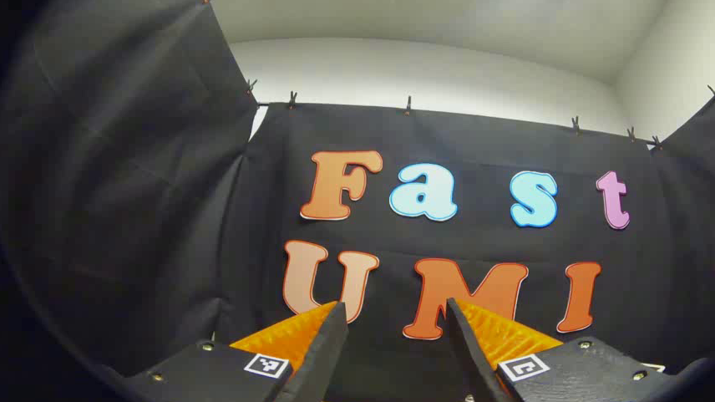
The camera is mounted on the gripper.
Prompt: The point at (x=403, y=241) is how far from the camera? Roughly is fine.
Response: 79 centimetres

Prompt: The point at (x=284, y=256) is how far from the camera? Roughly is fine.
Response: 88 centimetres

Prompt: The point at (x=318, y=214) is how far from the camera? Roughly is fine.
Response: 90 centimetres

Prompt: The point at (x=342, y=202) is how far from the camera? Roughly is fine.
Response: 91 centimetres

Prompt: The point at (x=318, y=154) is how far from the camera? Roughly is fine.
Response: 100 centimetres

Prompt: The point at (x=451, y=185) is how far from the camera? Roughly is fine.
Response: 84 centimetres

